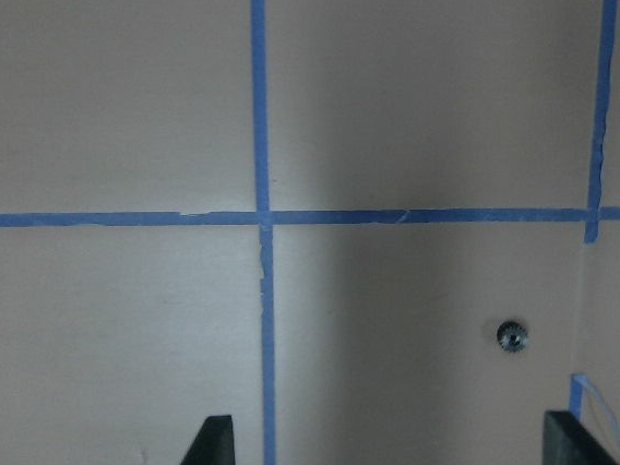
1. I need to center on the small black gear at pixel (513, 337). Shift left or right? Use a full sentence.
Compared with the jaws, the small black gear at pixel (513, 337) is off to the right.
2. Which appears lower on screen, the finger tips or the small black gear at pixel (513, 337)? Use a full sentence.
In the photo, the finger tips appear lower than the small black gear at pixel (513, 337).
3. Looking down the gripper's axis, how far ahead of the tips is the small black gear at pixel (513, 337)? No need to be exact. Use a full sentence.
Along where the gripper points, the separation between its tips and the small black gear at pixel (513, 337) is 22 cm.
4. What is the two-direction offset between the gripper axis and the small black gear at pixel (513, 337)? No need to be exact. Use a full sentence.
The gripper should go 11 cm to the right and 4 cm down.
